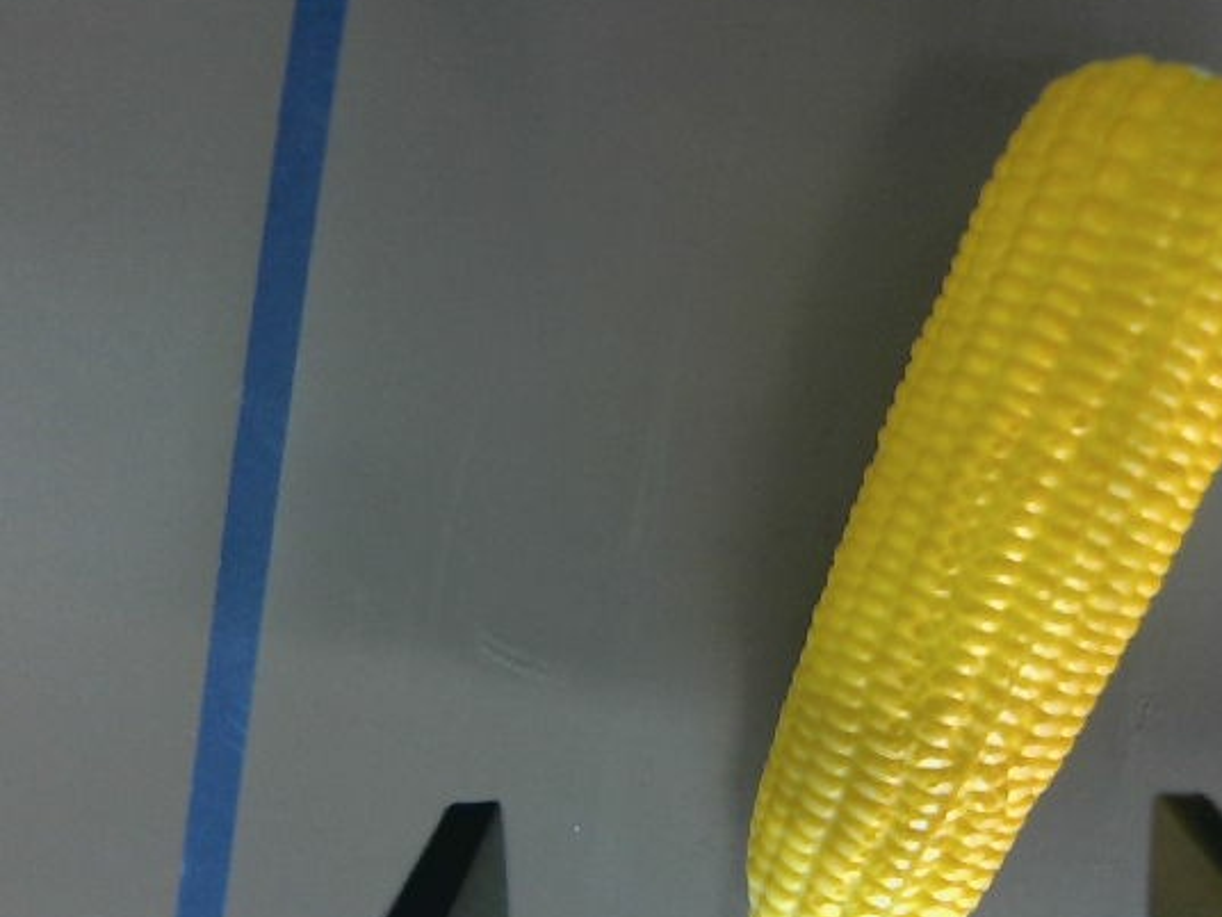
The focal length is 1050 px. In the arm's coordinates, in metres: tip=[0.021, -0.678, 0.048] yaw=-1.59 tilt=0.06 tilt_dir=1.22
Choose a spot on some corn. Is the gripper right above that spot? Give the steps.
Corn: pixel (1102, 336)
Where the gripper would land: (816, 799)
Offset right in the image ≈ 0.041 m
Offset up in the image ≈ 0.073 m
Image right, in the arm's axes = (cos(yaw), sin(yaw)) = (cos(-1.59), sin(-1.59)) = (-0.019, -1.000)
Image up, in the arm's axes = (-sin(yaw), cos(yaw)) = (1.000, -0.019)
Move = offset right × image right + offset up × image up = 0.041 × (-0.019, -1.000) + 0.073 × (1.000, -0.019) = (0.072, -0.042) m
New position = tip + move = (0.021, -0.678) + (0.072, -0.042) = (0.093, -0.720) m
Length of the move = √(0.072² + (-0.042)²) = 0.083 m
Lined up (within 0.02 m)? 0.083 ≥ 0.02, so no
